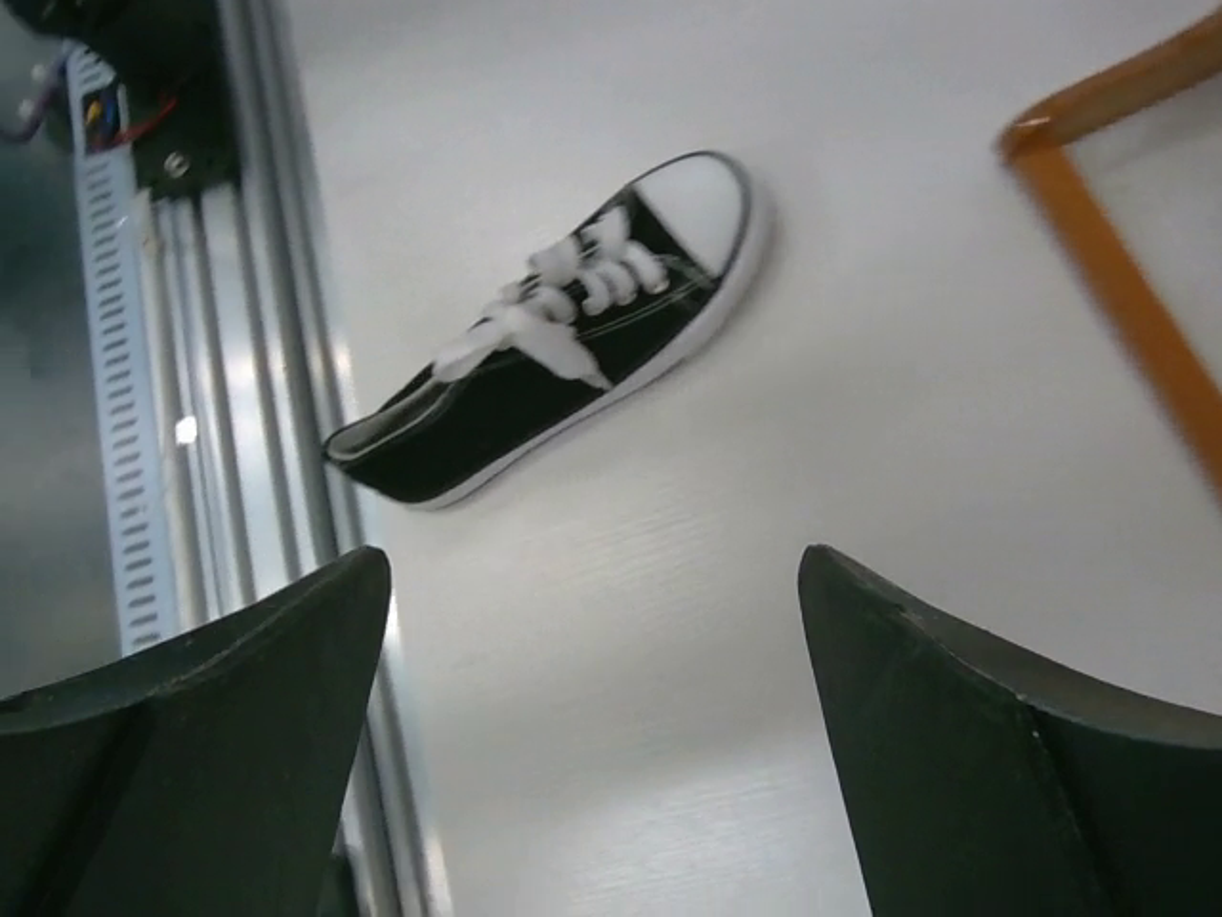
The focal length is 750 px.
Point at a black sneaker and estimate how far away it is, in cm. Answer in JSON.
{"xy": [631, 295], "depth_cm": 36.8}
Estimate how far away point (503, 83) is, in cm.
45.5
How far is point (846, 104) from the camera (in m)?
0.410
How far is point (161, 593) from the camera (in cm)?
43.1
